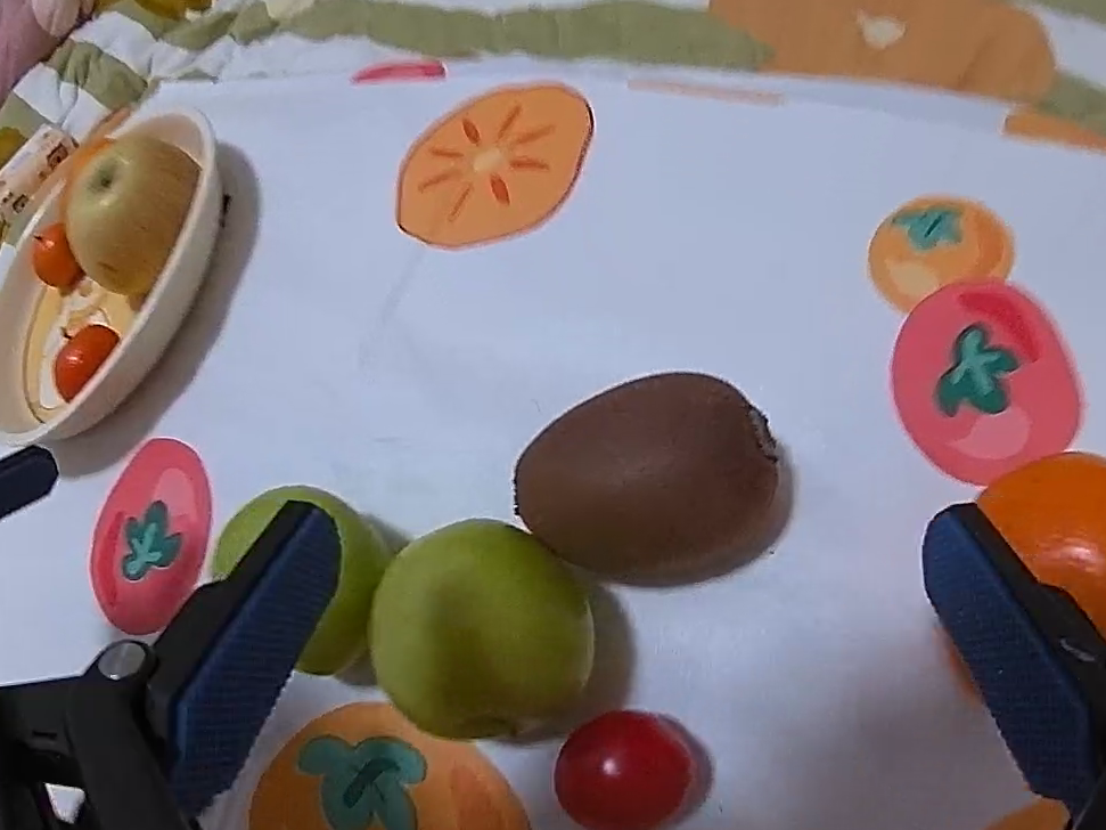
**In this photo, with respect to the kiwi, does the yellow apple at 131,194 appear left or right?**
left

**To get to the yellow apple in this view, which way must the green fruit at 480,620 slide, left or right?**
left

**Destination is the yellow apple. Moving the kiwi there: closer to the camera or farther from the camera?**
farther

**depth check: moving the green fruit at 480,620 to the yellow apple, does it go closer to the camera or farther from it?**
farther

